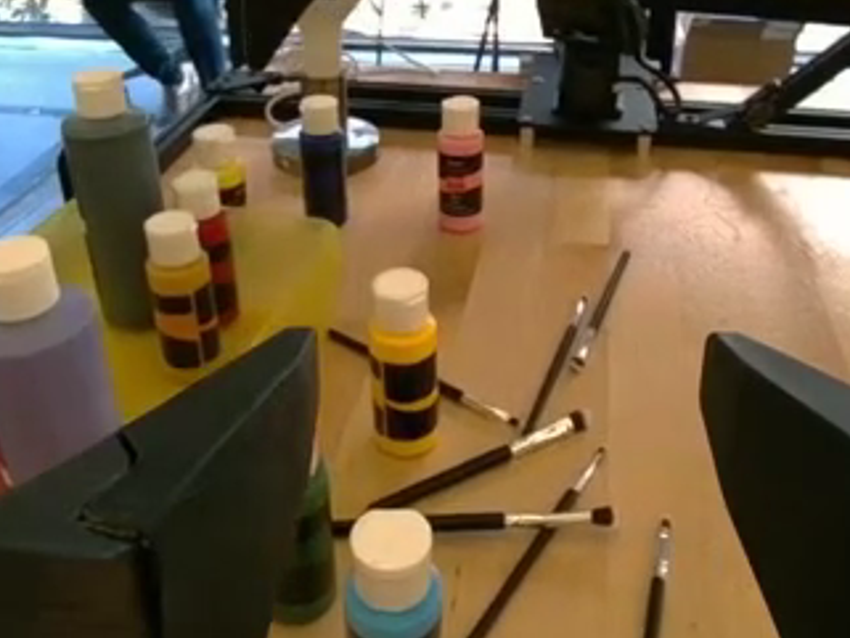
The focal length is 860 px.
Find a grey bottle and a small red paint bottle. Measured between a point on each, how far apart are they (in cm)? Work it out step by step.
Grey bottle: at (107, 131), depth ≈ 48.3 cm
Small red paint bottle: at (194, 183), depth ≈ 50.6 cm
Gap in the image plane ≈ 5.2 cm
Depth gap = 50.6 - 48.3 = 2.3 cm
Total distance = √(gap in the image plane² + depth gap²) = √(5.2² + 2.3²) = 5.7 cm
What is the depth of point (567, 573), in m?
0.385
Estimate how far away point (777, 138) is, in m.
0.773
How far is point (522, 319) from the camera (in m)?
0.559
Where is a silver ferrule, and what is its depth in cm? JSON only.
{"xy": [560, 430], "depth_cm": 46.1}
